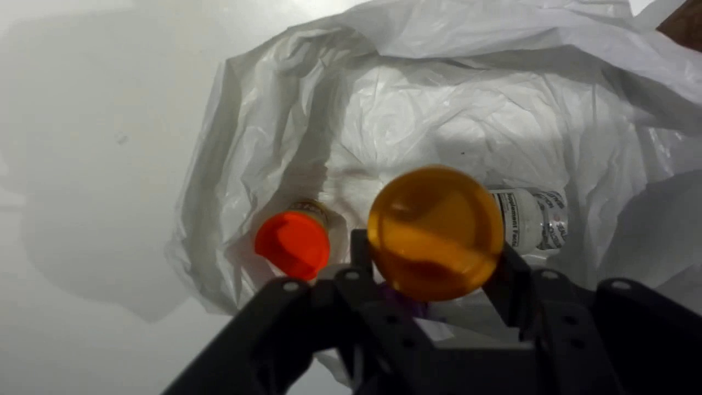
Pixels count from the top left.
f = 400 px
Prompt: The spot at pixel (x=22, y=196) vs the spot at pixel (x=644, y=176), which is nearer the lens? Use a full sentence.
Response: Of the two, the spot at pixel (x=22, y=196) and the spot at pixel (x=644, y=176), the one nearest the camera is the spot at pixel (x=644, y=176).

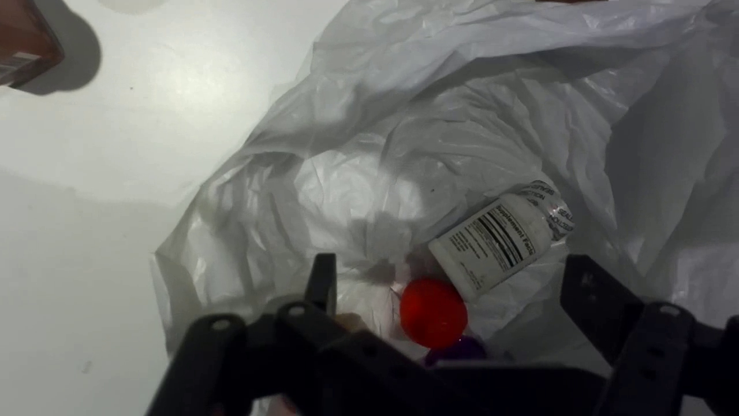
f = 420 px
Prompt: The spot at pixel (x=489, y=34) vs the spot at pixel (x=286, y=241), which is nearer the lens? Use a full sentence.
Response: Of the two, the spot at pixel (x=489, y=34) and the spot at pixel (x=286, y=241), the one nearest the camera is the spot at pixel (x=489, y=34).

